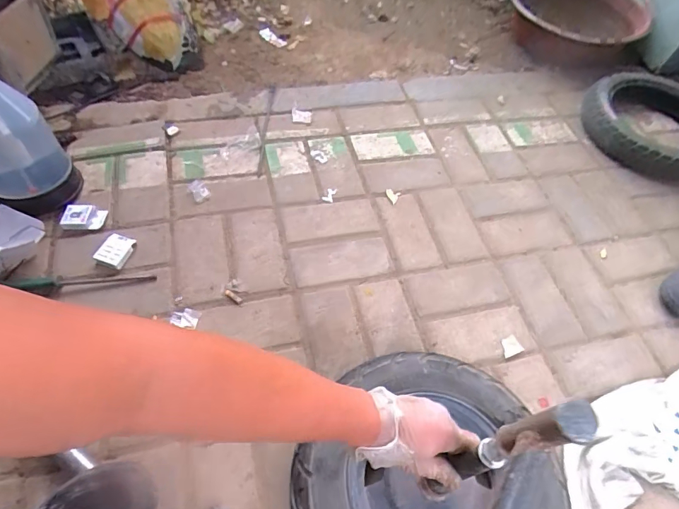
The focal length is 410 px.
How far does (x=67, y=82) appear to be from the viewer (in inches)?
40.37

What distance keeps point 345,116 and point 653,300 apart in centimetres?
76.0

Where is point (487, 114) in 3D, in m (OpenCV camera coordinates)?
(0.382, -0.360, 1.089)

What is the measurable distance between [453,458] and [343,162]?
66.7 cm

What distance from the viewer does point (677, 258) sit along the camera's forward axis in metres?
0.834

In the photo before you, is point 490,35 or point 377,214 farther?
point 490,35

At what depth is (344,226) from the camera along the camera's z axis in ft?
2.719

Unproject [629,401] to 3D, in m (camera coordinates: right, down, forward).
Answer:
(0.464, 0.235, 0.644)

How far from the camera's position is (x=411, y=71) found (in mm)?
1272

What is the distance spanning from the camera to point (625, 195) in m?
0.947

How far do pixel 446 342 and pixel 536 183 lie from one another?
0.486 metres

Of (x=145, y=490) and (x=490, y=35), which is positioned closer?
(x=145, y=490)

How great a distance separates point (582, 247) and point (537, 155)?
0.281 m

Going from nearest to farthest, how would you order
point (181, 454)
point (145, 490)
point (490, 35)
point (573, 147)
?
1. point (145, 490)
2. point (181, 454)
3. point (573, 147)
4. point (490, 35)

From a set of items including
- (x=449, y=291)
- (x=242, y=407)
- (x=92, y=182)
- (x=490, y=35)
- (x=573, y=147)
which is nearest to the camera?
(x=242, y=407)

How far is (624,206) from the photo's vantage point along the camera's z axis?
3.023 feet

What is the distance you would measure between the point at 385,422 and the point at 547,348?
1.460 ft

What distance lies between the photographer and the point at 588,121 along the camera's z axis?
3.429ft

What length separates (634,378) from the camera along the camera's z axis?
68.7 cm

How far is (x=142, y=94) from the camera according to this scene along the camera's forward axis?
1052 mm

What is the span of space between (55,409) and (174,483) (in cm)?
41.8

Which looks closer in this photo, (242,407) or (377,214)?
(242,407)

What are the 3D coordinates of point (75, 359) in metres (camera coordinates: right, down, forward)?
(-0.139, 0.056, 0.217)
